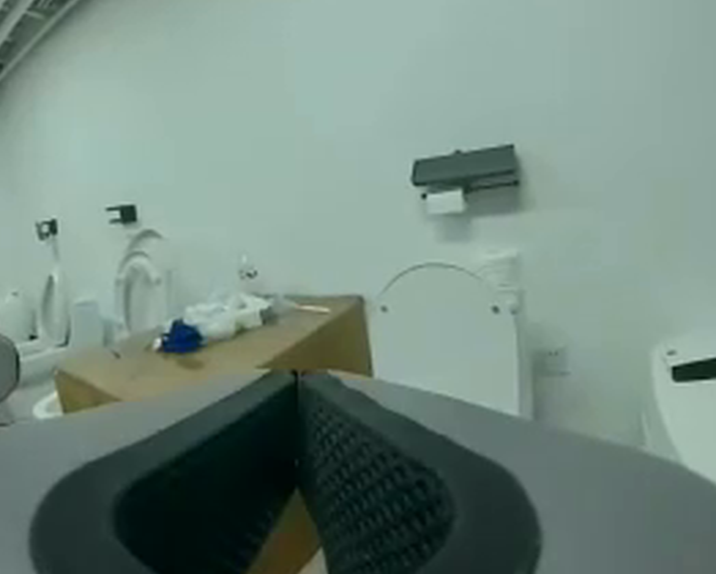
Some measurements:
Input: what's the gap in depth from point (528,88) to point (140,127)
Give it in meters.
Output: 0.78
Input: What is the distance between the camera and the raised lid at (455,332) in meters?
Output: 0.98
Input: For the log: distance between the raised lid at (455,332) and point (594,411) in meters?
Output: 0.58
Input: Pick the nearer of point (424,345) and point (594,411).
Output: point (424,345)
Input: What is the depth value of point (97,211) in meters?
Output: 2.16
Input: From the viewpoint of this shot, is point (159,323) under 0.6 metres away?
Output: No
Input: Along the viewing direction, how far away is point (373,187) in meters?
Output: 1.29
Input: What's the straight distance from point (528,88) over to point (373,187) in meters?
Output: 0.55
